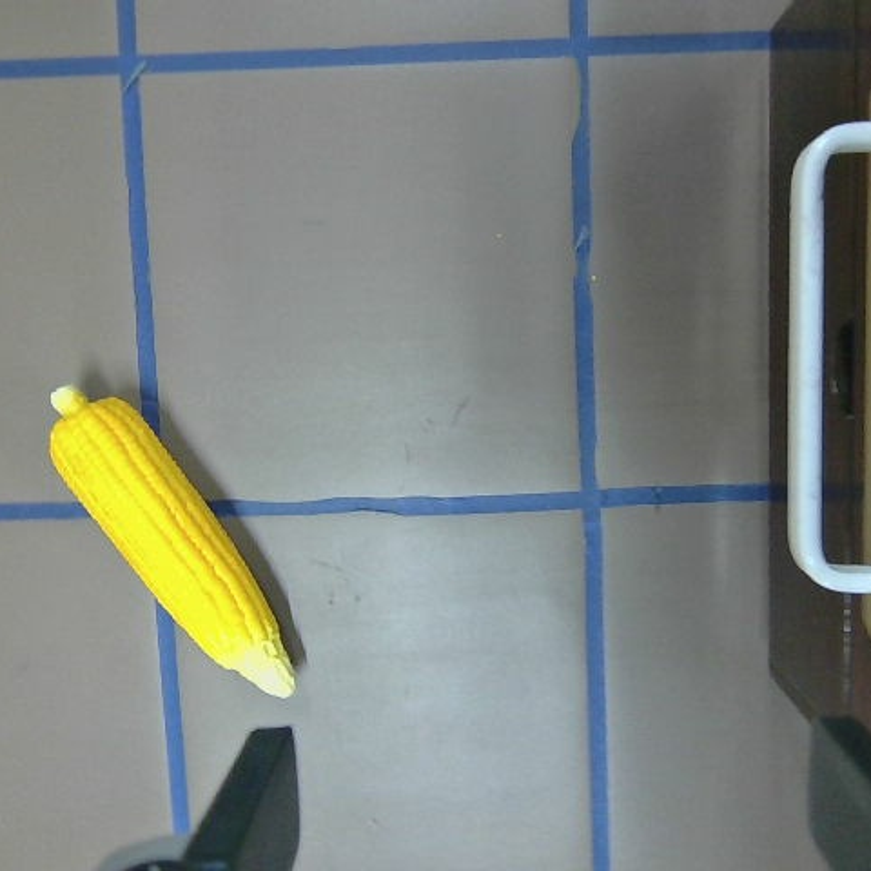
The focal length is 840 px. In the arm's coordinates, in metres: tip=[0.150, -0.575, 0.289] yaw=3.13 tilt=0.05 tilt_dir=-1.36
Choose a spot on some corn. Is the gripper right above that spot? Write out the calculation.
Corn: pixel (107, 454)
Going straight down, the gripper lands at: (515, 506)
Error right in the image ≈ -0.205 m
Error up in the image ≈ 0.038 m
Image right, in the arm's axes = (cos(yaw), sin(yaw)) = (cos(3.13), sin(3.13)) = (-1.000, 0.012)
Image up, in the arm's axes = (-sin(yaw), cos(yaw)) = (-0.012, -1.000)
Move = error right × image right + error up × image up = -0.205 × (-1.000, 0.012) + 0.038 × (-0.012, -1.000) = (0.205, -0.040) m
New position = tip + move = (0.150, -0.575) + (0.205, -0.040) = (0.355, -0.615) m
Length of the move = √(0.205² + (-0.040)²) = 0.209 m
Lined up (within 0.02 m)? 0.209 ≥ 0.02, so no
